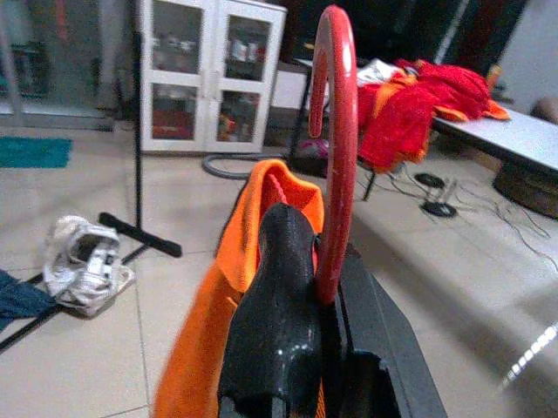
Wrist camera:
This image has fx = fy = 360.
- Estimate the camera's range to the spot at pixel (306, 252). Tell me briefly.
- Approximately 0.074 metres.
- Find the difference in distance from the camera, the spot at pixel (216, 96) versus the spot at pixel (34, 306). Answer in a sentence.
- The spot at pixel (216, 96) sits 0.751 metres further back.
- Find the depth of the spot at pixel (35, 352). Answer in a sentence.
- Its depth is about 0.826 metres.
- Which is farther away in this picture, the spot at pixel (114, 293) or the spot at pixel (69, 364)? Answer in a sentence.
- The spot at pixel (114, 293) is further.
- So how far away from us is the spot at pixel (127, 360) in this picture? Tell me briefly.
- 0.849 metres, roughly.
